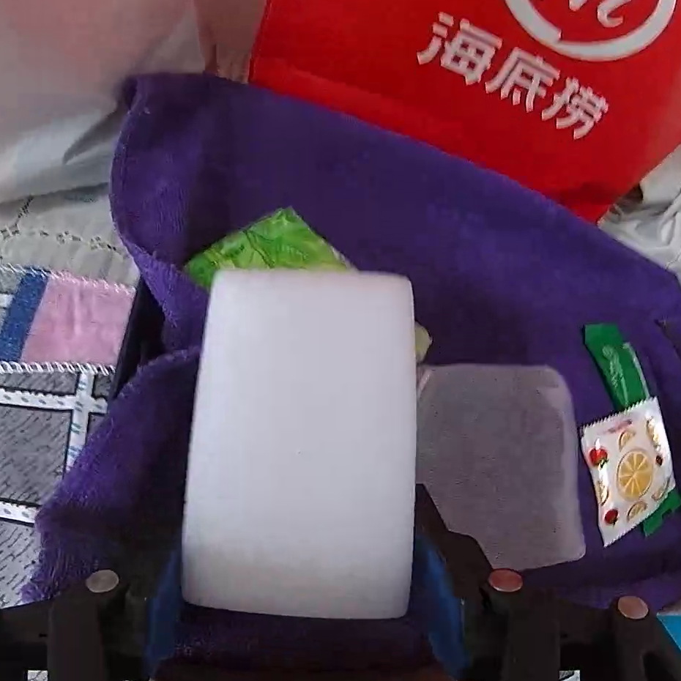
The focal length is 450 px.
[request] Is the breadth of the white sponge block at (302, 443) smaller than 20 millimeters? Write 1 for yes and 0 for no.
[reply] 0
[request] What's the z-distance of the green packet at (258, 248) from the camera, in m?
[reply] Estimated at 0.148 meters.
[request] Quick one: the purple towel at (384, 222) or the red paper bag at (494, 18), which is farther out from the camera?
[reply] I think the purple towel.
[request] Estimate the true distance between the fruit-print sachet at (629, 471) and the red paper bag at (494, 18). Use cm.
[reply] I'd say 22.1 centimeters.
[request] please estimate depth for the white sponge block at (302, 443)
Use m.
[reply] The white sponge block at (302, 443) sits about 0.096 meters away.
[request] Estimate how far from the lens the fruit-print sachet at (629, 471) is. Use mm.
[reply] Roughly 186 millimeters.
